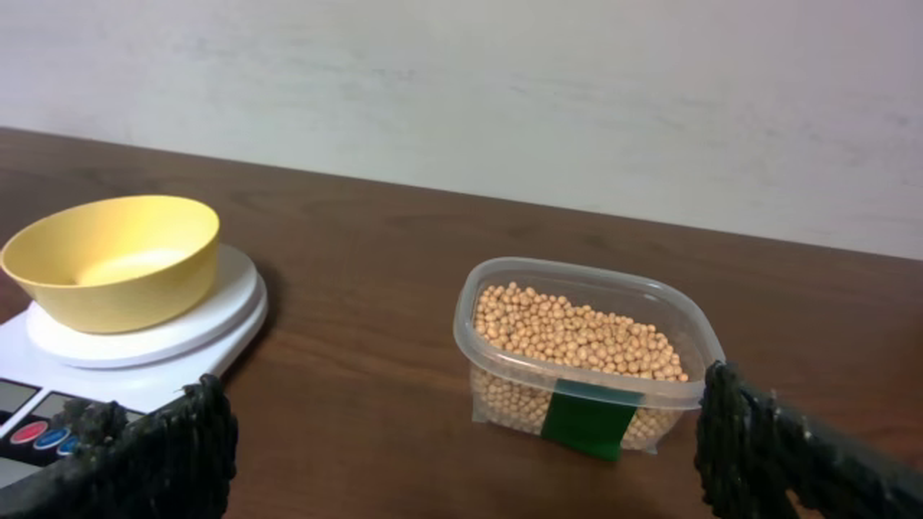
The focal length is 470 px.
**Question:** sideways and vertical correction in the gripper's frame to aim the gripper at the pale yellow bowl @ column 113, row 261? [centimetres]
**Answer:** The sideways and vertical offset from the gripper's axis to the pale yellow bowl @ column 113, row 261 is 25.3 centimetres left and 7.2 centimetres down.

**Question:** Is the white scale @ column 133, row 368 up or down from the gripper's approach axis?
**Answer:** In the gripper frame, pointing straight at the white scale @ column 133, row 368 requires the gripper to move down.

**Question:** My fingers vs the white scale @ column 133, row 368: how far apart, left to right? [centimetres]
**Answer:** Should be 19.9 centimetres left.

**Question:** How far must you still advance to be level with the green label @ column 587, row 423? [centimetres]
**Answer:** That'd be 13.4 centimetres.

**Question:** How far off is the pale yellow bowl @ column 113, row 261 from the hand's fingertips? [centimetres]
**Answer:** roughly 35.1 centimetres

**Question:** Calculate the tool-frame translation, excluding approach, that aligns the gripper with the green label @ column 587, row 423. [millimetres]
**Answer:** The alignment correction needed for the green label @ column 587, row 423 in the end effector's frame is 74 millimetres right and 128 millimetres down.

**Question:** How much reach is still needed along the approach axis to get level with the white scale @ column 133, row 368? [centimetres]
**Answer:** 15.7 centimetres along the approach axis.

